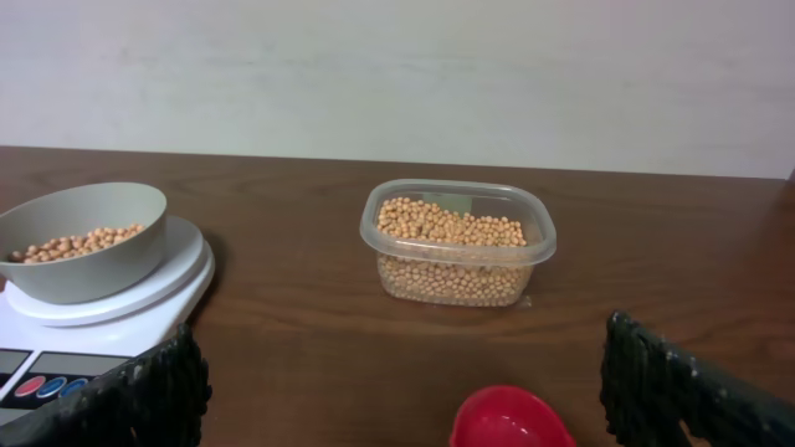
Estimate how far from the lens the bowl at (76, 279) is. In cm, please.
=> ~27.1 cm
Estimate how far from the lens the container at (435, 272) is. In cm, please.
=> ~32.5 cm
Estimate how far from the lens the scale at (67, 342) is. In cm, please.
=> ~28.6 cm
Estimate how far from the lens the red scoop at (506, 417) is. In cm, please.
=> ~24.2 cm
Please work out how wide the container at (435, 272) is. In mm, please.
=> ~150 mm
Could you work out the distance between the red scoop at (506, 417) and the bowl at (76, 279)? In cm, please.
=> ~29.6 cm
